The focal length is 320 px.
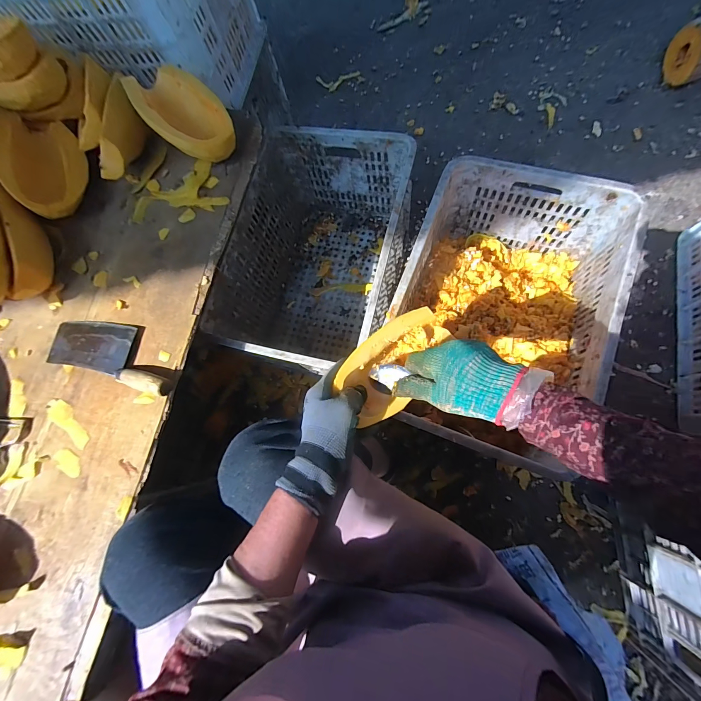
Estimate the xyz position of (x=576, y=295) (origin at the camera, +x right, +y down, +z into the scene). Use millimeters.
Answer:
(471, -115, 662)

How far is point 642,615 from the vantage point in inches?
22.20

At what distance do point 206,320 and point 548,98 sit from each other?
3.576ft

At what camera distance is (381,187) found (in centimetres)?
78.0

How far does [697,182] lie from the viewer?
2.560 ft

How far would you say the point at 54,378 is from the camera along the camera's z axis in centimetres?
53.3

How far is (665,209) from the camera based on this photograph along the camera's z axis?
2.577 ft

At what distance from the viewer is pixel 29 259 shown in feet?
1.694

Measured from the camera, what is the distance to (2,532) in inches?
18.71

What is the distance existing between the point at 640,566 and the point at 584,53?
1283 millimetres

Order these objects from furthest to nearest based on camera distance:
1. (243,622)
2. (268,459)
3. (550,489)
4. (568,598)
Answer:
1. (550,489)
2. (568,598)
3. (268,459)
4. (243,622)

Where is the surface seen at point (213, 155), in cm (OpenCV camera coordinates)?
(-22.9, -32.7, 53.3)

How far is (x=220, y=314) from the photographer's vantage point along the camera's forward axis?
0.668 m

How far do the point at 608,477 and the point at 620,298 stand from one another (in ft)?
1.282

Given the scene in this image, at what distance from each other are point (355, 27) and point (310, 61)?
0.206 m

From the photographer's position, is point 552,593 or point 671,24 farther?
point 671,24

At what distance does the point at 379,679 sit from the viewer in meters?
0.199

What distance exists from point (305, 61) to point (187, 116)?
0.687 m

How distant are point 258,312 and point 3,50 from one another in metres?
0.548

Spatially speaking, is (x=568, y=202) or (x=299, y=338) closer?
(x=568, y=202)

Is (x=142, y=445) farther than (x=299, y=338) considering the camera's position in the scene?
No

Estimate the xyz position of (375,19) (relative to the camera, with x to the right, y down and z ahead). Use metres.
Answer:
(0.083, -1.101, 1.059)

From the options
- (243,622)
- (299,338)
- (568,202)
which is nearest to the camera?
(243,622)
